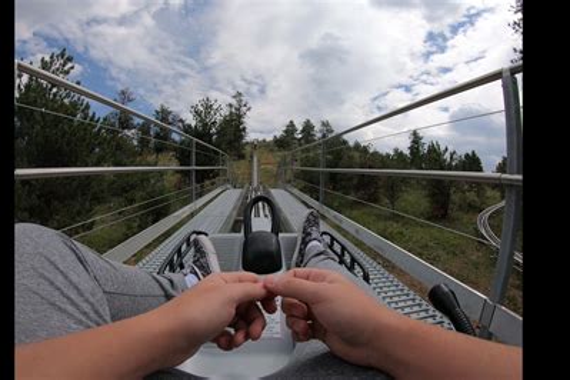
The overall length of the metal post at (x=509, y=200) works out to 1.03 m.
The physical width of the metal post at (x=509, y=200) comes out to 0.06 m.
